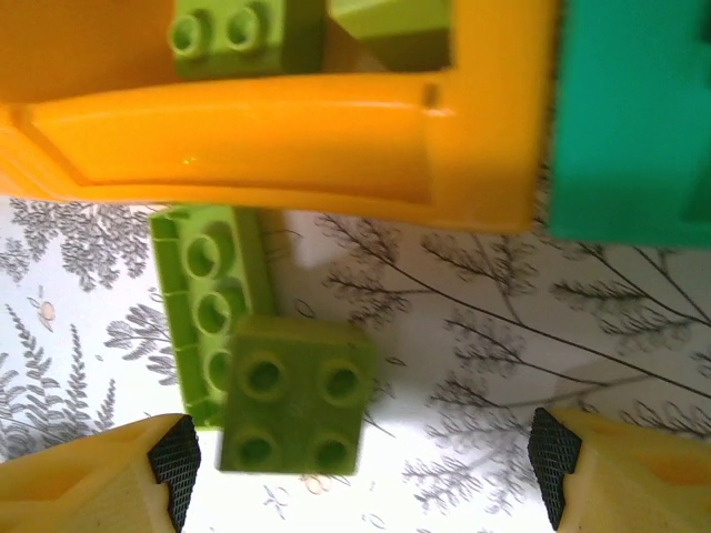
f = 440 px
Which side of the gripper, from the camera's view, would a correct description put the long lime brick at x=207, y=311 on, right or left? left
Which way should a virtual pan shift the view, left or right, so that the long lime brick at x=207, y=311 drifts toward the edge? right
